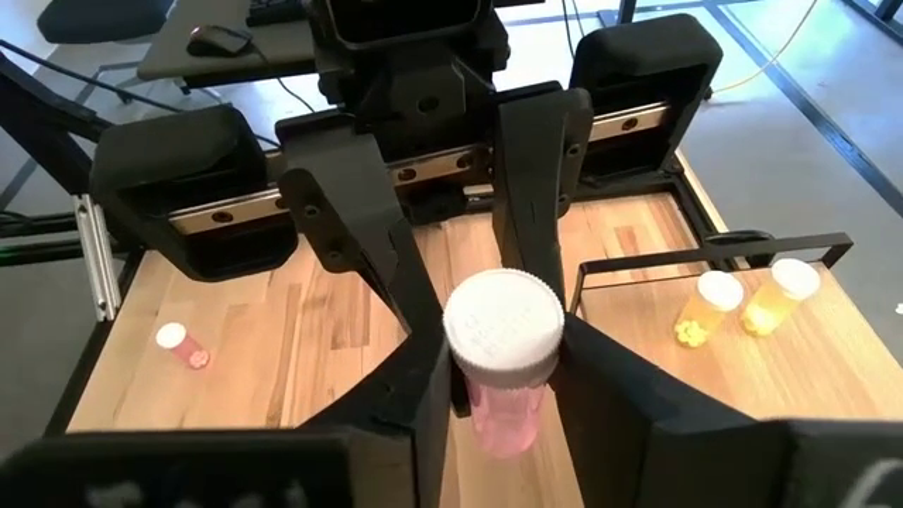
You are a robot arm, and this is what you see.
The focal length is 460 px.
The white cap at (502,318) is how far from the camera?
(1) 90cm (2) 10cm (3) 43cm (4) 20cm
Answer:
2
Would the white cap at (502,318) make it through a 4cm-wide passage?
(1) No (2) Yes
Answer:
2
